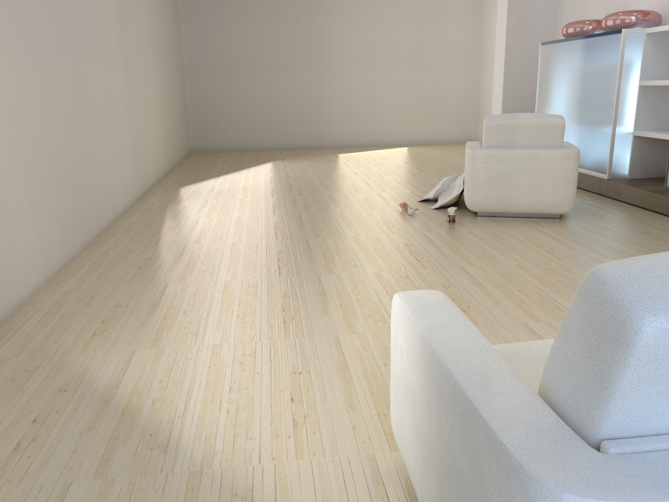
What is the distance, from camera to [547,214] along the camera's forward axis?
4.79m

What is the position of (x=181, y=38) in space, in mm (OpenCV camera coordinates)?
(-2667, -3706, 10127)

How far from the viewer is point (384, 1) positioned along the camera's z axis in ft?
34.0

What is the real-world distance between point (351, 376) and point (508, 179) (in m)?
3.01

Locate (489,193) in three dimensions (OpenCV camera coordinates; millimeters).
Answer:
(1286, -479, 4804)

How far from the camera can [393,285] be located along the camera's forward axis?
130 inches

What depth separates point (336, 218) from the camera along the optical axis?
5.02 metres

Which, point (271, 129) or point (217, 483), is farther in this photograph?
point (271, 129)

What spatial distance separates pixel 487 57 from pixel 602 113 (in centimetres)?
508

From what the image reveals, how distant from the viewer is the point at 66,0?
4.14 metres

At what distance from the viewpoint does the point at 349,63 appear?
10.6 m

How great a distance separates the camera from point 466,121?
1111 centimetres

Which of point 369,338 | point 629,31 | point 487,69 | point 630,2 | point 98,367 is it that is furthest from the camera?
point 487,69

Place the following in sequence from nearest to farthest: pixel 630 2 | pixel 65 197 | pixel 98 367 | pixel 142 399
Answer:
pixel 142 399 < pixel 98 367 < pixel 65 197 < pixel 630 2

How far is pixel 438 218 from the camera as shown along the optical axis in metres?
4.94

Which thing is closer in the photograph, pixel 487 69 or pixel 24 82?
pixel 24 82

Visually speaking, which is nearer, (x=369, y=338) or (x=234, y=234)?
(x=369, y=338)

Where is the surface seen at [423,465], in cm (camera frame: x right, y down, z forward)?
(21, 49, 133)

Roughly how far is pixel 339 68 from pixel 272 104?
1382 mm

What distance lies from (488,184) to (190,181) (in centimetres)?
394

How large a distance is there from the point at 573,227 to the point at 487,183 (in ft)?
2.49

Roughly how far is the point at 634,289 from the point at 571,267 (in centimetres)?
294

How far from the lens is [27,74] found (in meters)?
3.37
